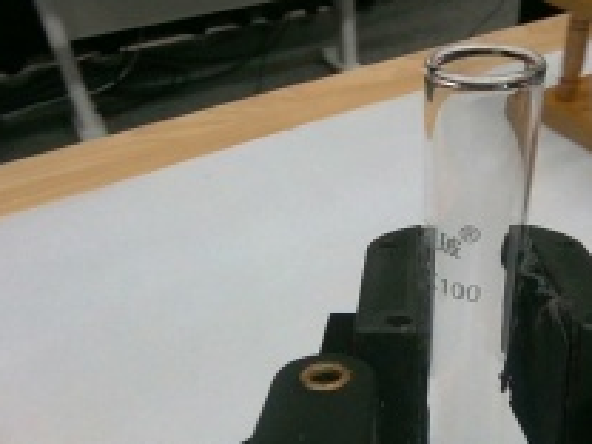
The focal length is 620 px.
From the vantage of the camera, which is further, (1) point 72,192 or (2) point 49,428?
(1) point 72,192

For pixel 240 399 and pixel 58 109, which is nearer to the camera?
pixel 240 399

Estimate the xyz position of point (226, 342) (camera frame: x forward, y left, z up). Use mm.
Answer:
(273, 29, -52)

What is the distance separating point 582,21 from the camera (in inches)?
13.80

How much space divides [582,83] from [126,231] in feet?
0.99

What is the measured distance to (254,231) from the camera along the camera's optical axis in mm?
334

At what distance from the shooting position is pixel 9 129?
1818 mm

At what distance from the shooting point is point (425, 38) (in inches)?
83.03

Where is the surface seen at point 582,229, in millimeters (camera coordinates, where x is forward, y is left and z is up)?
(305, -150, -3)

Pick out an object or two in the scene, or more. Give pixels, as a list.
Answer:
- empty glass test tube [473, 246]

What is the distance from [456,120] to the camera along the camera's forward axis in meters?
0.07

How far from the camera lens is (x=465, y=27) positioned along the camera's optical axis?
216.5cm

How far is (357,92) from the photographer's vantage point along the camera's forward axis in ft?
1.63

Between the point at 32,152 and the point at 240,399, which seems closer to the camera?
the point at 240,399

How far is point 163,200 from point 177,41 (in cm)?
195.1

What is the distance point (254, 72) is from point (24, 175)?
160.1 centimetres

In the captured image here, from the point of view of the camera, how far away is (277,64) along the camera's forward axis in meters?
2.02

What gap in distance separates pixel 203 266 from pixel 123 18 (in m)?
1.49
